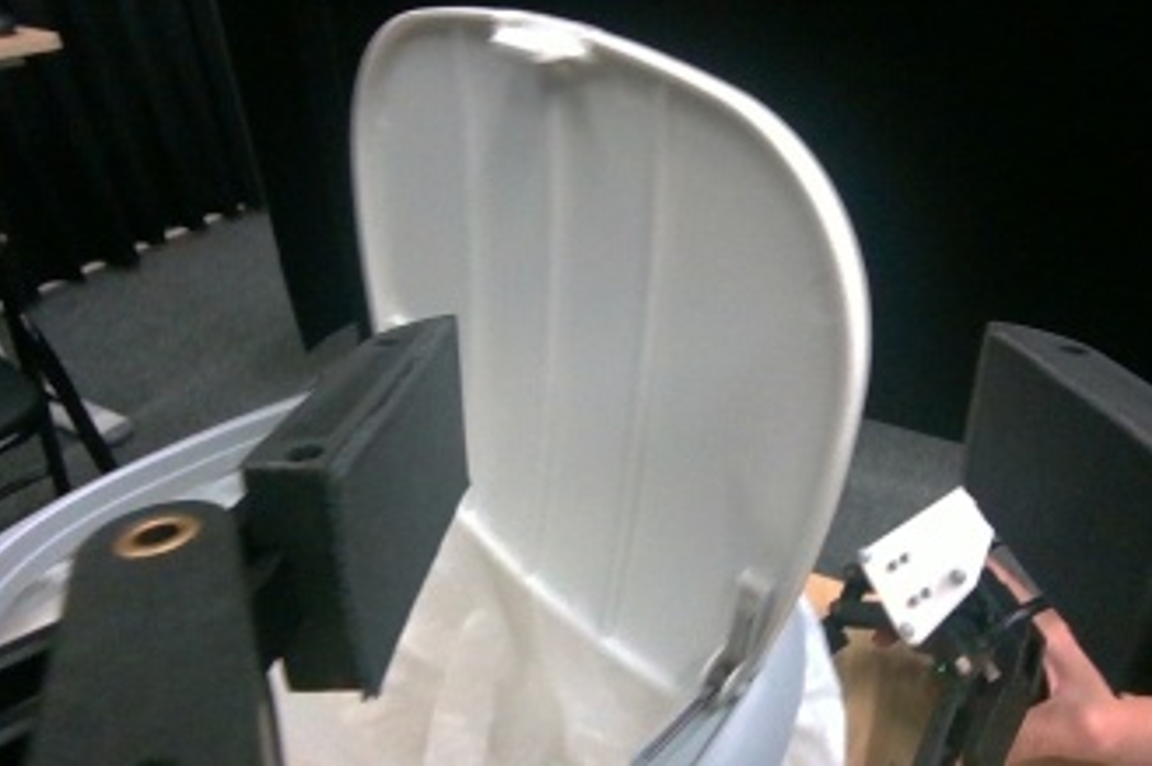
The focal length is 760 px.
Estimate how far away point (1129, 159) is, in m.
0.854
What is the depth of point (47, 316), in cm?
171.8
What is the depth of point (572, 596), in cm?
22.0
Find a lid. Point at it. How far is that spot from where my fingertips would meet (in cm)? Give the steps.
Where the fingertips would meet: pixel (716, 390), depth: about 11.2 cm
Lid: pixel (604, 211), depth: about 16.1 cm
Forward = object depth - fingertip depth = 16.1 - 11.2 = 4.9 cm
Right of the fingertips: about -1.9 cm
Down from the fingertips: about -3.5 cm
Straight-line distance = sqrt(forward^2 + right^2 + down^2) = sqrt(4.9^2 + (-1.9)^2 + (-3.5)^2) = 6.3 cm
